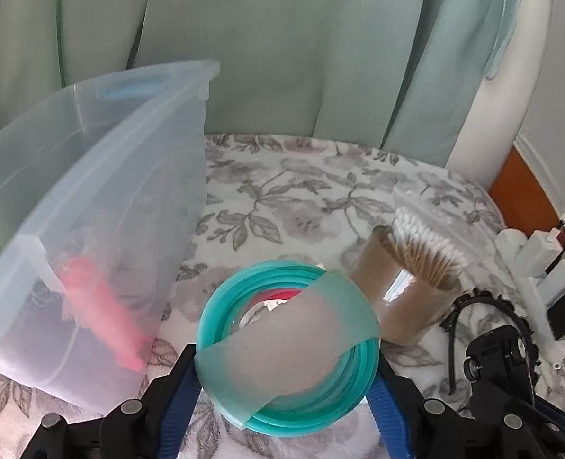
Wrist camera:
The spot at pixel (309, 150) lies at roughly 42.4 centimetres from the camera.
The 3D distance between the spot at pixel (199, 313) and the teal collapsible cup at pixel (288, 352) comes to 16.7 centimetres.
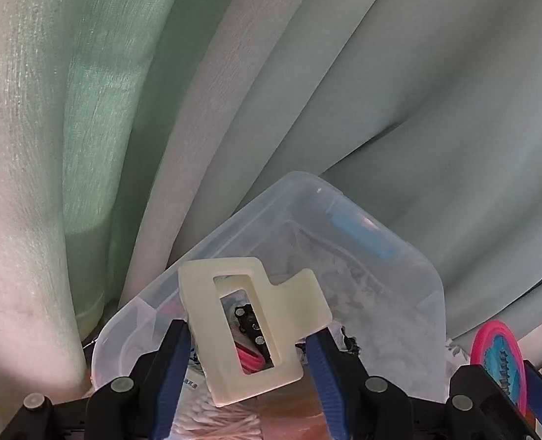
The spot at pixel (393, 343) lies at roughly 28.9 centimetres from the camera.
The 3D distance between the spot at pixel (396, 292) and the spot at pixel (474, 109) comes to 25.9 centimetres.
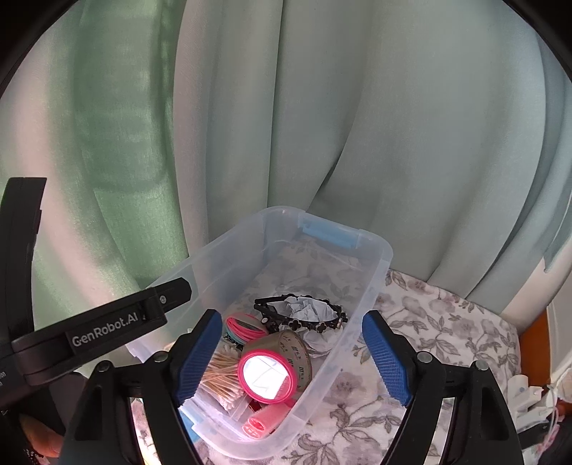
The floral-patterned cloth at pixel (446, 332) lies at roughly 33.1 centimetres from the camera.
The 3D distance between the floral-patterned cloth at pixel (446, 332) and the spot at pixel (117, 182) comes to 63.7 centimetres.
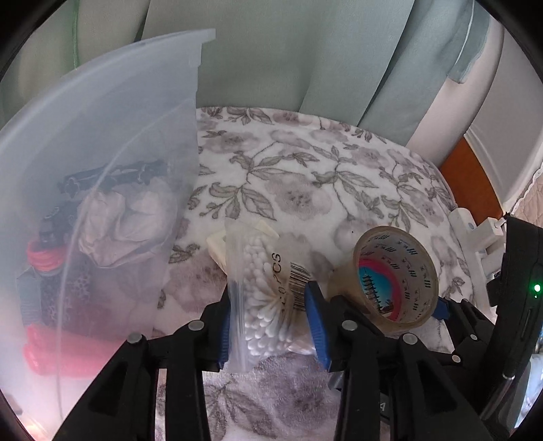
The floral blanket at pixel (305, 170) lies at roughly 25.2 centimetres from the camera.
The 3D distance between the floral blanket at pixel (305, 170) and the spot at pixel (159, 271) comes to 20.4 centimetres.
